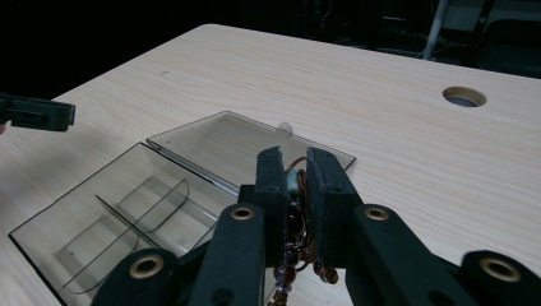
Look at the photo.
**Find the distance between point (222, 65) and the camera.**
Depth: 47.7 centimeters.

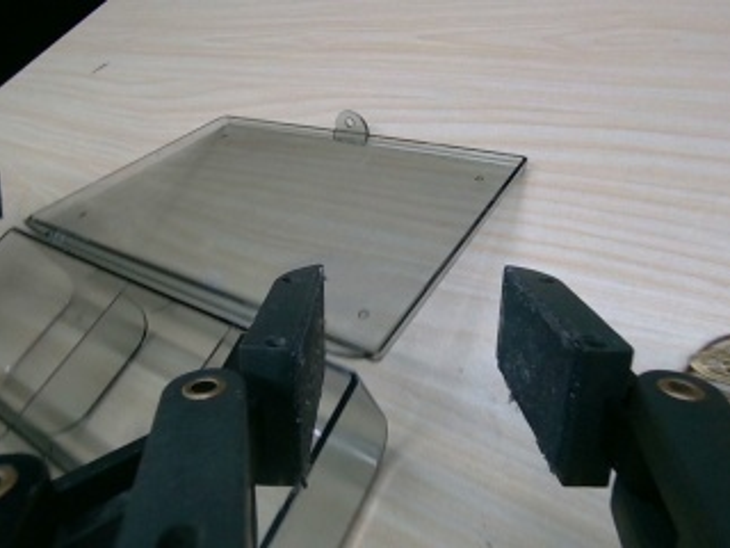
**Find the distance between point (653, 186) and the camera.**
Depth: 18.6 centimeters.

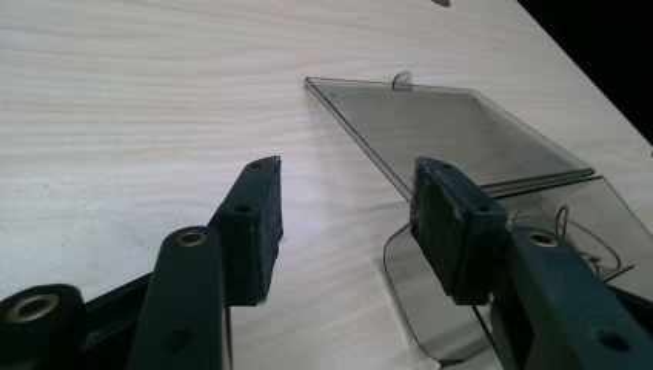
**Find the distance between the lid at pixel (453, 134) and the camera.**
Depth: 26.9 centimeters.

